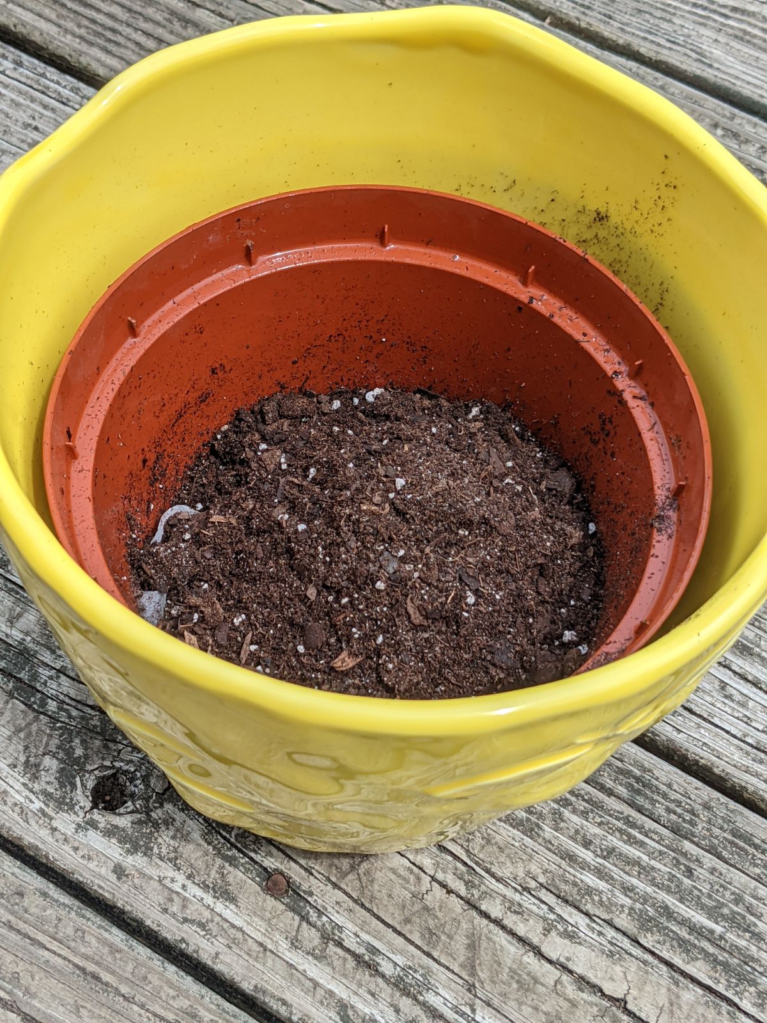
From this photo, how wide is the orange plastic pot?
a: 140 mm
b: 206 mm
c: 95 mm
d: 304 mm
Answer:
a
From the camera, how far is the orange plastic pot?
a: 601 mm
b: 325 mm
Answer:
b
